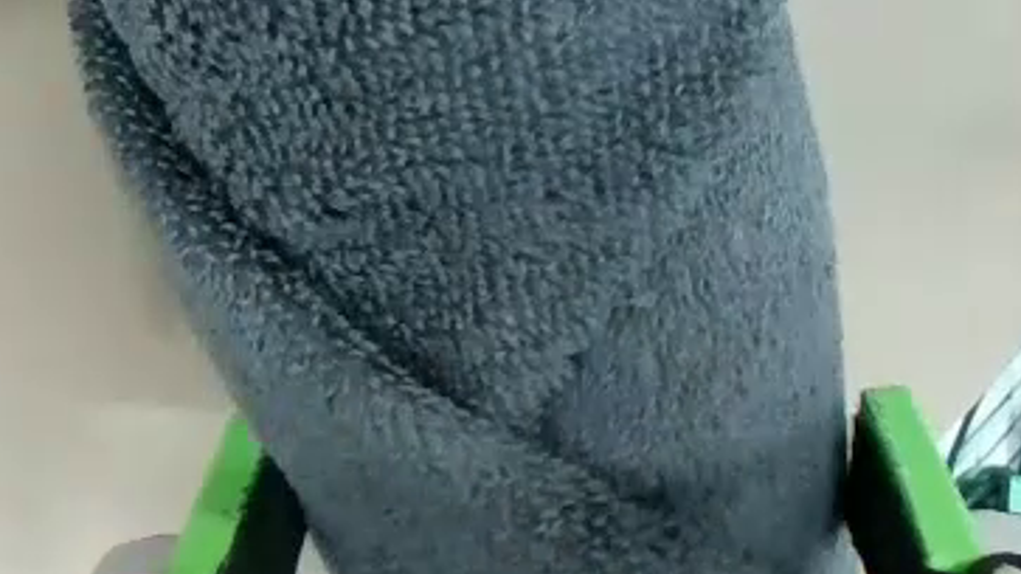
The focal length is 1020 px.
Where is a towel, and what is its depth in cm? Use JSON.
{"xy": [423, 18], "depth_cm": 9.2}
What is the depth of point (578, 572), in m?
0.115
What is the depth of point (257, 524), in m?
0.114
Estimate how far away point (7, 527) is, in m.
0.145
